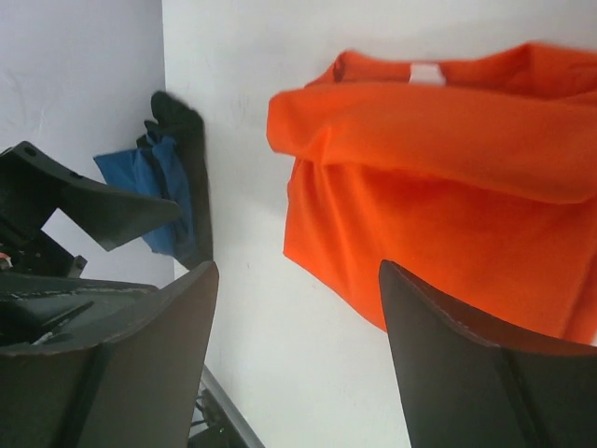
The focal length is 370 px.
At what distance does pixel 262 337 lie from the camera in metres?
0.481

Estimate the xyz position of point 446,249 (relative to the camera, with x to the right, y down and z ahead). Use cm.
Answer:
(9.4, 1.8, 23.3)

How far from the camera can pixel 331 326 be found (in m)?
0.366

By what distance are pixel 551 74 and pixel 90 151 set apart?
0.678m

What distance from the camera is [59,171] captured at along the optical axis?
0.267 metres

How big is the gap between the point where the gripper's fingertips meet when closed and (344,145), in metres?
0.120

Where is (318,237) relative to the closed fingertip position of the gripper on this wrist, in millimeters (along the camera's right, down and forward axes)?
(16, -5, 159)

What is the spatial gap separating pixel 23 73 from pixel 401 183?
1.991ft

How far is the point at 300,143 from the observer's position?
277mm

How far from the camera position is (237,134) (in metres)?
0.452

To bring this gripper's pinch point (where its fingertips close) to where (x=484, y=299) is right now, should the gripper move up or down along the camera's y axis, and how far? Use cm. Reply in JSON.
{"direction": "down", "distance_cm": 2.9}

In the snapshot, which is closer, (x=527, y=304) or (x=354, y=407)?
(x=527, y=304)

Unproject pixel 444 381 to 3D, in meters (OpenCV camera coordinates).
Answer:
(0.033, 0.037, 0.083)

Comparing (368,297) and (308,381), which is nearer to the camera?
(368,297)

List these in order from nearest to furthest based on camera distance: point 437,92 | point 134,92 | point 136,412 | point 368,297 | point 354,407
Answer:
point 136,412, point 437,92, point 368,297, point 354,407, point 134,92

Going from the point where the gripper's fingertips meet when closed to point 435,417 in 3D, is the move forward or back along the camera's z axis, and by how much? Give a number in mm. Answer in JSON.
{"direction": "back", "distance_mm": 61}

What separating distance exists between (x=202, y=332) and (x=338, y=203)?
19.0 cm

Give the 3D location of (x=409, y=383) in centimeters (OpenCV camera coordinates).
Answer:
(3.3, 4.9, 11.0)

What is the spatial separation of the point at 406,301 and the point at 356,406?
0.291 m

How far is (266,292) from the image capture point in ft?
1.494

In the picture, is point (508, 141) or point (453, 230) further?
point (453, 230)

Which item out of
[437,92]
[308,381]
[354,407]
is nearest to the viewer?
[437,92]

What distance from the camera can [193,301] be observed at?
0.115 metres

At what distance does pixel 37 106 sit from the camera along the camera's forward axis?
57.1 cm

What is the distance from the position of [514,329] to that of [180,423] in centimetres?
9.1

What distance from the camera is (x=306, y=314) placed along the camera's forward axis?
1.302 ft

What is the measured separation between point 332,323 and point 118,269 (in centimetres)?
55.2
